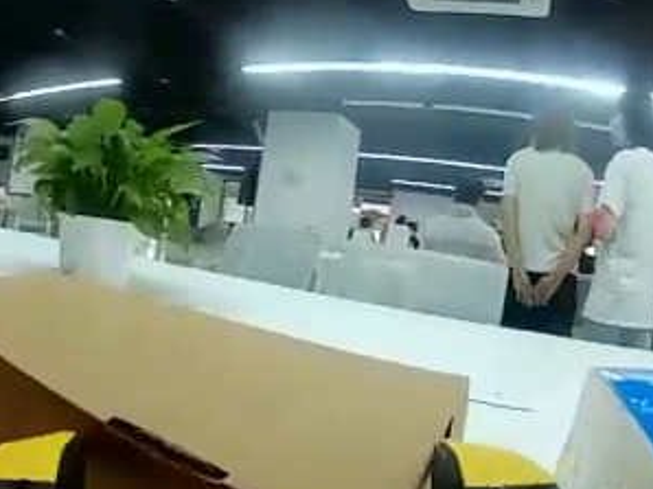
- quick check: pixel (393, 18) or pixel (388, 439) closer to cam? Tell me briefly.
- Pixel (388, 439), I think.
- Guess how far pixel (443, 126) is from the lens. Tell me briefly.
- Maybe 5.15 m.
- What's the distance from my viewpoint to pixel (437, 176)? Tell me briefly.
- Maybe 5.35 m.
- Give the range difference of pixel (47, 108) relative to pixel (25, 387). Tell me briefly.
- by 4.41 m
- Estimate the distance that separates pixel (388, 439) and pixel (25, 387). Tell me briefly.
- 0.12 m
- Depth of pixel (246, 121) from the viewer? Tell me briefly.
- The camera is 5.41 m from pixel (246, 121).
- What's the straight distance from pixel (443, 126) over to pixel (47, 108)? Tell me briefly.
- 4.67 m
